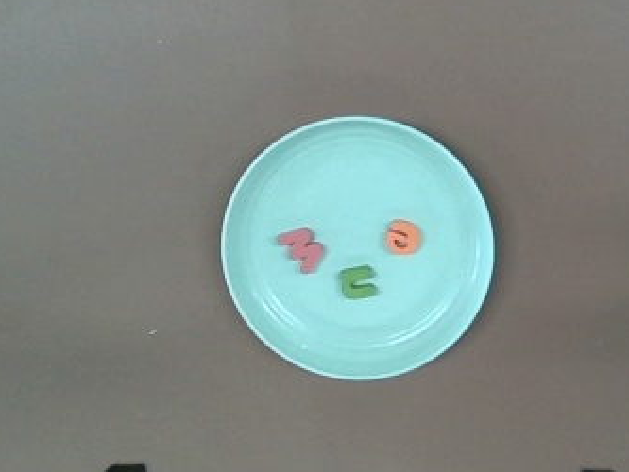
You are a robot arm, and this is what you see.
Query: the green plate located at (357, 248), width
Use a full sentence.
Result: For the green plate located at (357, 248), the width is 20 centimetres.
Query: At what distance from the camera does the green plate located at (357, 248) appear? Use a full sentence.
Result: The range from the camera to the green plate located at (357, 248) is 55 centimetres.
